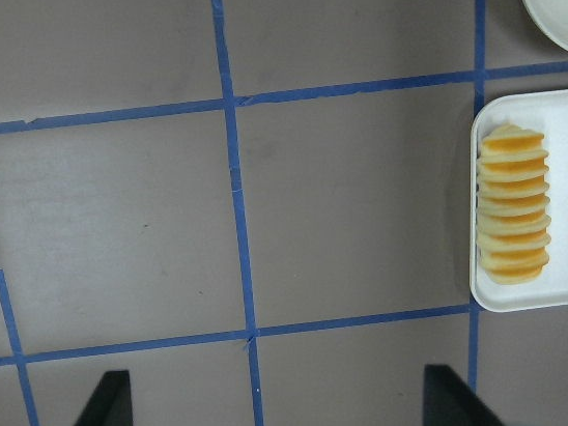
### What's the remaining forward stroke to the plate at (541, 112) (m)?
0.318m.

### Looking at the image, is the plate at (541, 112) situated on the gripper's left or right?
Right.

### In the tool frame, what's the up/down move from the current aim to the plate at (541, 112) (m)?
0.113m up.

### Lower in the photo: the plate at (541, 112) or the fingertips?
The fingertips.

